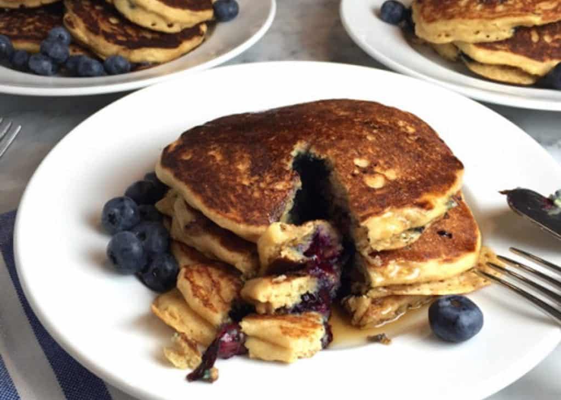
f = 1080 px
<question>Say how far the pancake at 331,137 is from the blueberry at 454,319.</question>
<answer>3 inches.</answer>
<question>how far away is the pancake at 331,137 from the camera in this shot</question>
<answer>14 inches.</answer>
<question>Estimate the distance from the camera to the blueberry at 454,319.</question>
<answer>12 inches.</answer>
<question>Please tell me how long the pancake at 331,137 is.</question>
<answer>4 inches.</answer>
